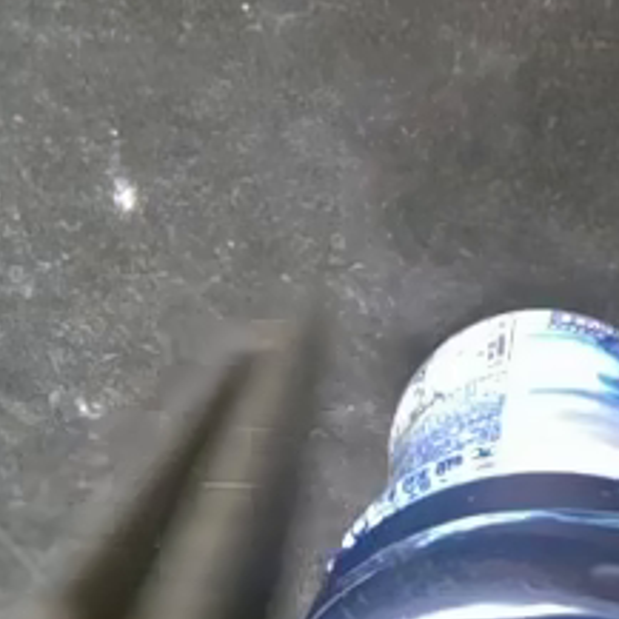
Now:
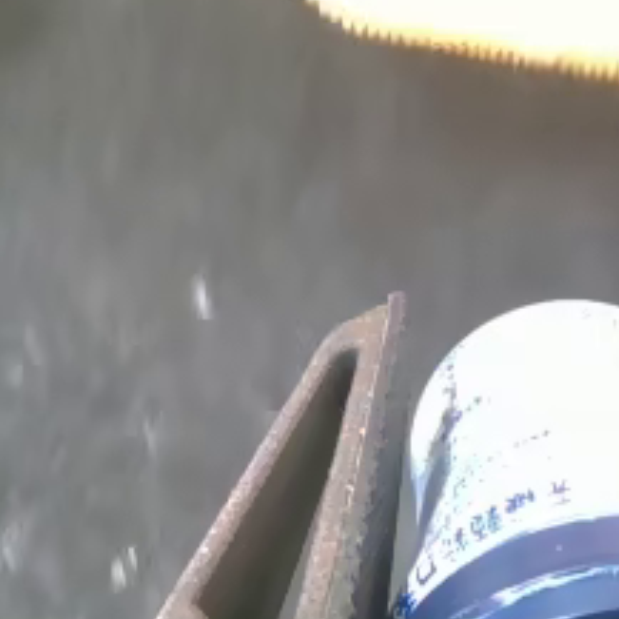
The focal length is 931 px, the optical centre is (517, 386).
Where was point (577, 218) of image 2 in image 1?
out of view
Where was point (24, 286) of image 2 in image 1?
out of view
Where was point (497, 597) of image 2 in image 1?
on the gripper
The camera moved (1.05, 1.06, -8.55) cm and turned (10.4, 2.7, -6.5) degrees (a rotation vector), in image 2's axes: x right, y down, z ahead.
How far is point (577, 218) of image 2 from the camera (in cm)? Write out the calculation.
Match in image 1: out of view, so can't triangulate
Depth ≈ 22.4 cm
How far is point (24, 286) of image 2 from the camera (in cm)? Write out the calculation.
Match in image 1: out of view, so can't triangulate
Depth ≈ 22.9 cm
